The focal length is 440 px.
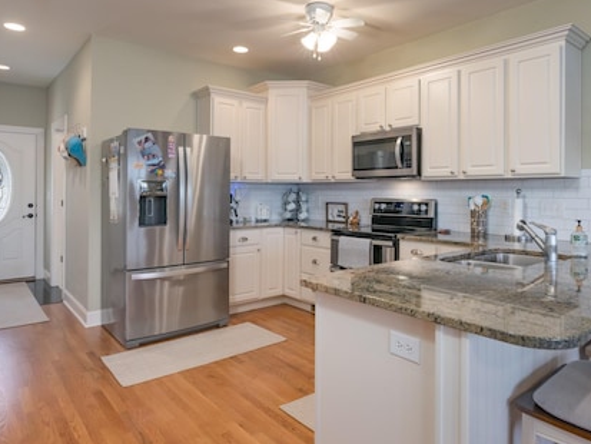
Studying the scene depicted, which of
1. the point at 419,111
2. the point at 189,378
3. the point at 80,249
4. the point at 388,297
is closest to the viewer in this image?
the point at 388,297

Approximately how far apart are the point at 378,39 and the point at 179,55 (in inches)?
82.4

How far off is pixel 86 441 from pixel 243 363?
118 centimetres

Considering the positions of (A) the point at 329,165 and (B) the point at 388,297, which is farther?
(A) the point at 329,165

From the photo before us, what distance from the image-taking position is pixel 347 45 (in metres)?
4.29

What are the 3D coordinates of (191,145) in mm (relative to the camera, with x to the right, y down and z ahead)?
(-907, -682, 3911)

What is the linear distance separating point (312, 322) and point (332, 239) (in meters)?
0.82

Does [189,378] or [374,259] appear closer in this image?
[189,378]

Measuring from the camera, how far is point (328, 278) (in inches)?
68.2

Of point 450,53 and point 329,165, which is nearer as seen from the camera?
point 450,53

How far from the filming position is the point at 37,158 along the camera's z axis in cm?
645

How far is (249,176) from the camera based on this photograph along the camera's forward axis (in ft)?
15.8

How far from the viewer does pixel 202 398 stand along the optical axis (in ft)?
9.28

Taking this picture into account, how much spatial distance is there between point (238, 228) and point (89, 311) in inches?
61.5

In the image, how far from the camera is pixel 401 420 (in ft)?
4.76

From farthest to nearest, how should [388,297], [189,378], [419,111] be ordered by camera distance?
[419,111] → [189,378] → [388,297]

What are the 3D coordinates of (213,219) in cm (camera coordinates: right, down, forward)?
(-73, -3, 408)

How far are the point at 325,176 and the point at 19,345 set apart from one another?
309 cm

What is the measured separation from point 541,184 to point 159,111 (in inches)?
143

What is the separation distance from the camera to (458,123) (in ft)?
11.2

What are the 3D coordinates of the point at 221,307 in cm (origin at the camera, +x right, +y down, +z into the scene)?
(-67, 78, 417)

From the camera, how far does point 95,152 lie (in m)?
4.23

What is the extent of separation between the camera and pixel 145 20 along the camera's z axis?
149 inches
